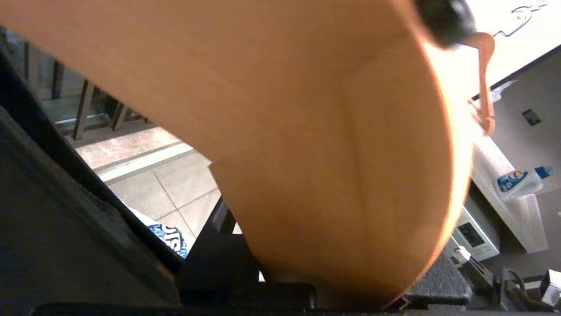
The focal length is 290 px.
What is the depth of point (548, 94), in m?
1.373
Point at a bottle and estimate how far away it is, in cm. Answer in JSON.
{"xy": [519, 183], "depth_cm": 120.7}
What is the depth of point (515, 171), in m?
1.257
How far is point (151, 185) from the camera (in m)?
1.379
